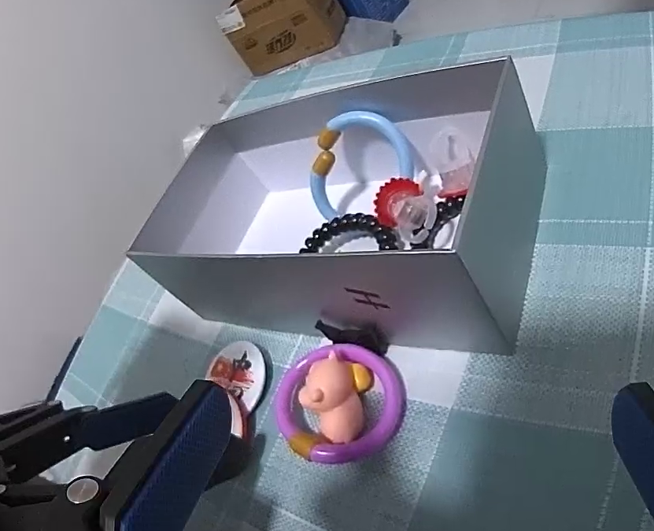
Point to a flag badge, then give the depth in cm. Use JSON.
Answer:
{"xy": [239, 369], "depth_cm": 22.7}

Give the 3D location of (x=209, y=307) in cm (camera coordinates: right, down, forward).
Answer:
(-6.2, 2.2, 25.0)

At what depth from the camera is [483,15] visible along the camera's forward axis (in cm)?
114.2

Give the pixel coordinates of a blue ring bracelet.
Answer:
(360,164)

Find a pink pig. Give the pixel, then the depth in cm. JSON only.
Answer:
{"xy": [339, 403], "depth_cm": 17.7}

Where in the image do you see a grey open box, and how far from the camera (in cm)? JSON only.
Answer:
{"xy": [331, 285], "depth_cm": 16.6}

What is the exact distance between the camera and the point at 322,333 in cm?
21.6

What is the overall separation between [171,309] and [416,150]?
0.181m

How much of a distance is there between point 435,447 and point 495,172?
0.318 feet

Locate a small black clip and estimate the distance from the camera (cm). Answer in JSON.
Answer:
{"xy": [352, 332], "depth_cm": 19.1}

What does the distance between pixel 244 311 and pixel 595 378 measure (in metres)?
0.157

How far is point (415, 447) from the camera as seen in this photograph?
0.164 m

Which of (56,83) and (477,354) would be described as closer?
(477,354)

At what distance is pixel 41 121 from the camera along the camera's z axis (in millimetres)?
924

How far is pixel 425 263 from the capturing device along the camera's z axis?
134 mm

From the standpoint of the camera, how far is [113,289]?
357mm

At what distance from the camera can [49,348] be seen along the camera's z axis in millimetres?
1008

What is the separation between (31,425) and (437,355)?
0.654 feet

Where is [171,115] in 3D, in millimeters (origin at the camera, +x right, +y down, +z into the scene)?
(-416, -377, 1173)

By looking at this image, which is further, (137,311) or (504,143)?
(137,311)

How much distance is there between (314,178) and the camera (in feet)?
0.782

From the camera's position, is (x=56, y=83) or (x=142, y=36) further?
(x=142, y=36)
